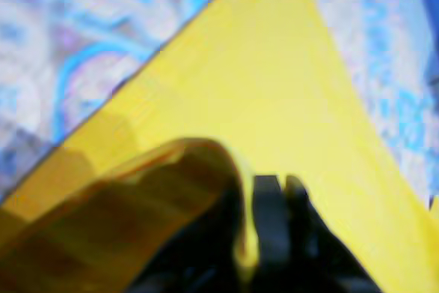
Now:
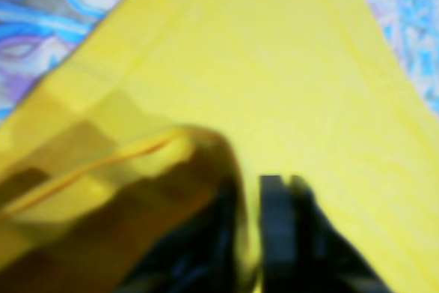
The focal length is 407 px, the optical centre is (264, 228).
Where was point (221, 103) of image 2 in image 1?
[234, 118]
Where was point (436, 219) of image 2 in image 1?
[384, 234]
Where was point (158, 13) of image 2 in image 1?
[196, 47]
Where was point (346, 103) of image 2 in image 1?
[322, 132]
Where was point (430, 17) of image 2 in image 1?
[390, 72]
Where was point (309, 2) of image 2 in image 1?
[300, 51]
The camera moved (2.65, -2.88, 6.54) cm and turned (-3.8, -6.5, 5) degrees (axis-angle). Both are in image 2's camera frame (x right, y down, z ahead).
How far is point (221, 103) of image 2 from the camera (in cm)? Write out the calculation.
Match in image 1: (234, 118)
Lens distortion: small
Without the rotation = (234, 118) rotated by (3.8, 6.5, -5) degrees = (269, 90)
Disparity in x = 269 - 221 = 48 px
Pixels from centre = 269 - 264 = 5 px
Depth = (focal length * move right - pixels from centre * move ahead) / disparity = (407 * 2.65 - 5 * 6.54) / 48 = (1078.55 - 32.7) / 48 = 1045.85 / 48 = 21.8 cm
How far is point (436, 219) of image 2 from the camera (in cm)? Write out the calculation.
Match in image 1: (384, 234)
Lens distortion: small
Without the rotation = (384, 234) rotated by (3.8, 6.5, -5) degrees = (435, 194)
Disparity in y = 194 - 219 = -25 px
Pixels from centre = 194 - 228 = -34 px
Depth = (focal length * move down - pixels from centre * move ahead) / disparity = (407 * (-2.88) - (-34) * 6.54) / (-25) = (-1172.16 - (-222.36)) / (-25) = -949.8 / (-25) = 38.0 cm
